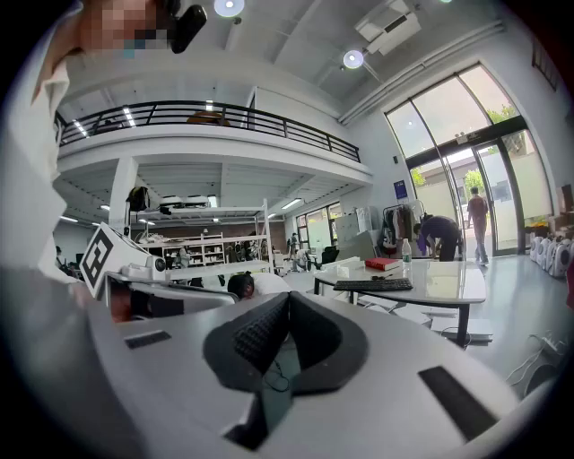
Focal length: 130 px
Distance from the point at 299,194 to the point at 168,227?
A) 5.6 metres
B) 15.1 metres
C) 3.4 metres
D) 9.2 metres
A) 5.6 metres

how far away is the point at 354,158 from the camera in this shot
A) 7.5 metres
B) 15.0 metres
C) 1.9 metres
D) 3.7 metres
D) 3.7 metres

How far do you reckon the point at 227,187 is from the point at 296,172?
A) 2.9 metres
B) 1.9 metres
B) 1.9 metres

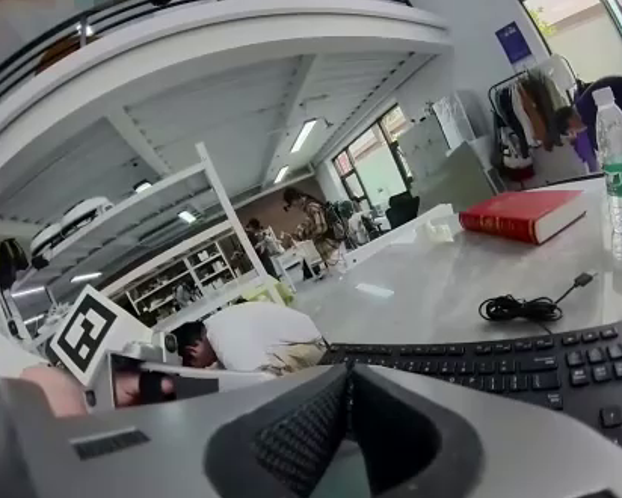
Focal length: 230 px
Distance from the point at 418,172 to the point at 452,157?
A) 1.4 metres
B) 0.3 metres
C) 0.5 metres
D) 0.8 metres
D) 0.8 metres

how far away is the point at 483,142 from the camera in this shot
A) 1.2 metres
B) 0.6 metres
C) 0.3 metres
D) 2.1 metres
D) 2.1 metres

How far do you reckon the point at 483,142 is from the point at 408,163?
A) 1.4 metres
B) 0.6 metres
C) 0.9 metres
A) 1.4 metres

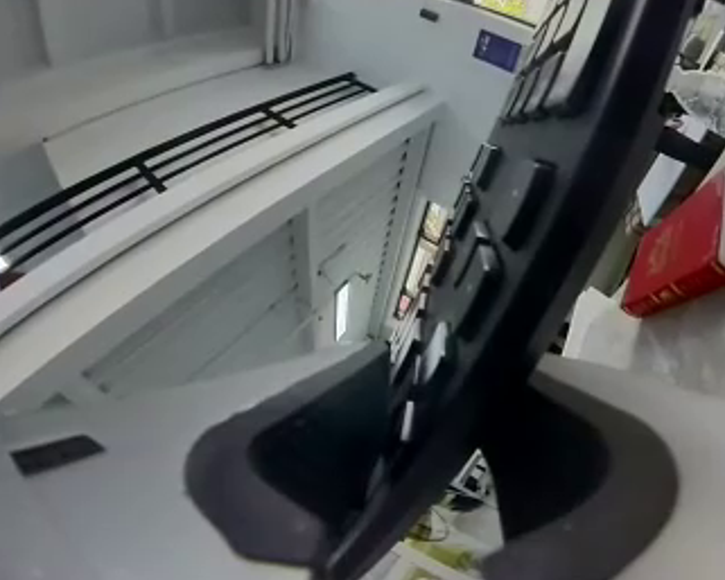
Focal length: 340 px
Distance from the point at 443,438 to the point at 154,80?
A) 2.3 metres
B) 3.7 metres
A) 2.3 metres

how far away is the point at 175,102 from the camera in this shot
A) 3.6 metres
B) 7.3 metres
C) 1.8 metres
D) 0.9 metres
C) 1.8 metres

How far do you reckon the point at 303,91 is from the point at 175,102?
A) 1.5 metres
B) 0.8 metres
B) 0.8 metres

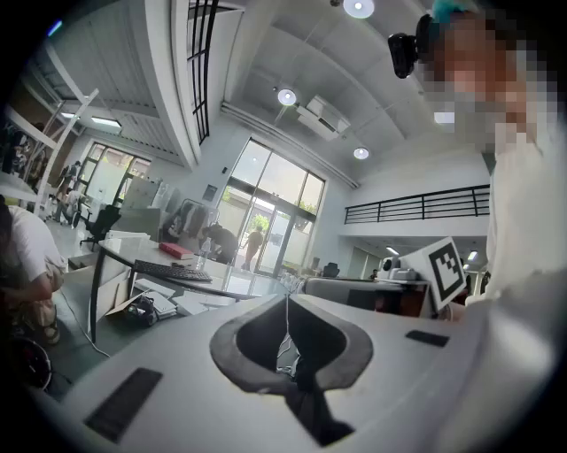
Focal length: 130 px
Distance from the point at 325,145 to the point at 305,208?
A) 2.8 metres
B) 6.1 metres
A) 2.8 metres

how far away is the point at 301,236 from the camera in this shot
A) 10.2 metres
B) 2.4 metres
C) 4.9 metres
C) 4.9 metres

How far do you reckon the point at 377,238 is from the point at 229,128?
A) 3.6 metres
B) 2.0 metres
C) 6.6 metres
C) 6.6 metres

